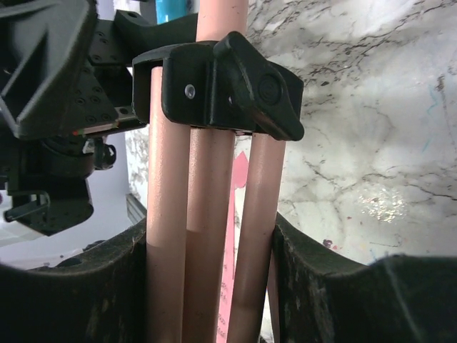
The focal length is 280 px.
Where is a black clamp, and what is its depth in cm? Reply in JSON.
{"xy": [226, 81], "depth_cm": 9.0}
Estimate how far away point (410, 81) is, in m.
0.142
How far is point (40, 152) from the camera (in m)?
0.240
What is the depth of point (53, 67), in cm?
12.9
